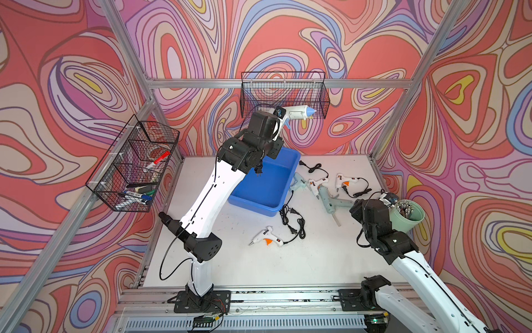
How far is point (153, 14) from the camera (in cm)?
73.4
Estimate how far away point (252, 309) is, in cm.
73.8
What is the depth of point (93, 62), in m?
0.660
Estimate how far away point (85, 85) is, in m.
0.624
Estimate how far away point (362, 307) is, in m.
0.732
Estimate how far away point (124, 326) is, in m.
0.706
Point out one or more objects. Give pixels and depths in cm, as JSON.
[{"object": "black stapler", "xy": [164, 218], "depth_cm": 92.6}]
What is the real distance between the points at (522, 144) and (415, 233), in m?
0.531
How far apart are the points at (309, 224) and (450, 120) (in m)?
0.672
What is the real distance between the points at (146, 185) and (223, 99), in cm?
53.3
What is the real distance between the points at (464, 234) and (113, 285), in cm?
124.3
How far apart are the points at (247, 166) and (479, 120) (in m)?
0.759
